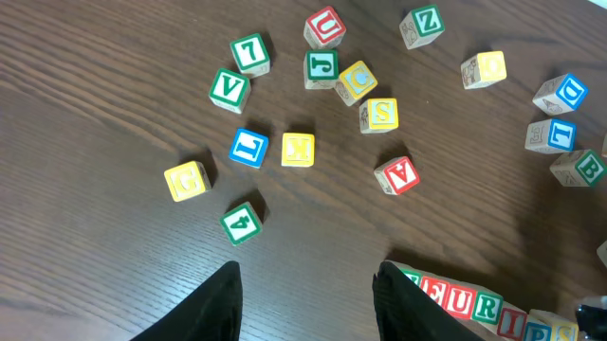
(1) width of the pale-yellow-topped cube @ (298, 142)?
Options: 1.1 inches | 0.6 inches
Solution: 1.1 inches
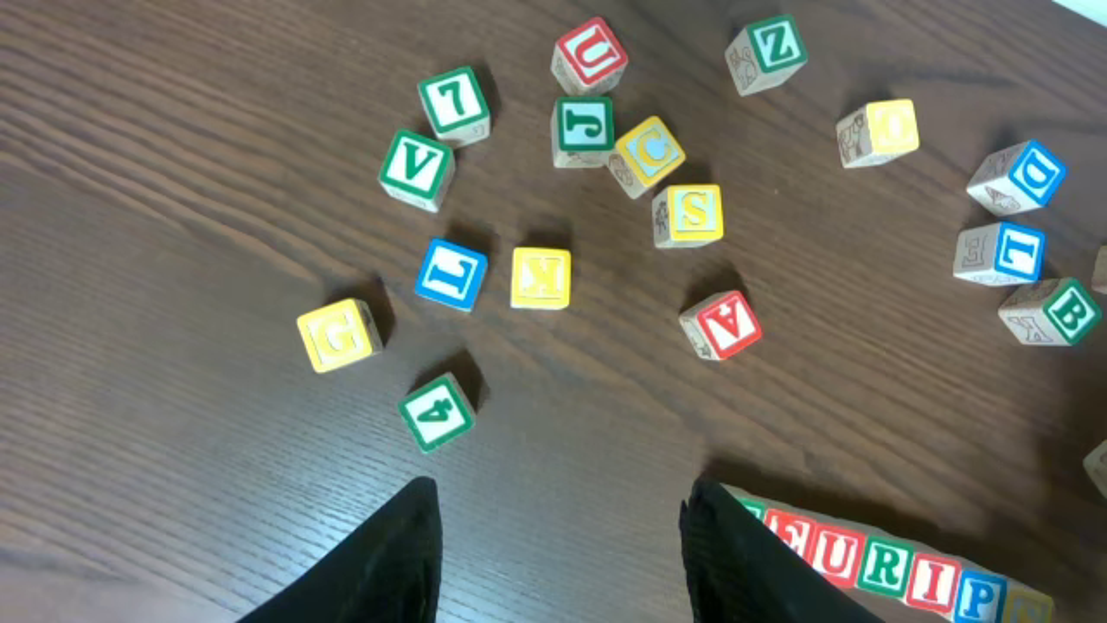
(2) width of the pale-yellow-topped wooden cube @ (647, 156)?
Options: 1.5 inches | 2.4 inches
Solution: 1.5 inches
